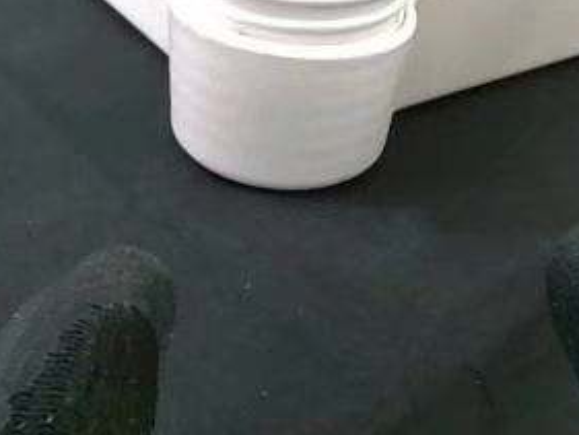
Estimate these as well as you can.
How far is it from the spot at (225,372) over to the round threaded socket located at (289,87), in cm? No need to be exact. Straight line: 6 cm.
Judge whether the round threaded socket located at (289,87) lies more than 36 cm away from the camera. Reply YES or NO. NO
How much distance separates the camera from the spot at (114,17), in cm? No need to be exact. It's 27 cm away.
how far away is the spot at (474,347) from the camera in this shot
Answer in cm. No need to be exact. Depth: 17 cm.
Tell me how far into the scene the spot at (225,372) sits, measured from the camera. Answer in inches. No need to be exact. About 6 in.
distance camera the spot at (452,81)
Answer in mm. The spot at (452,81) sits about 236 mm away.
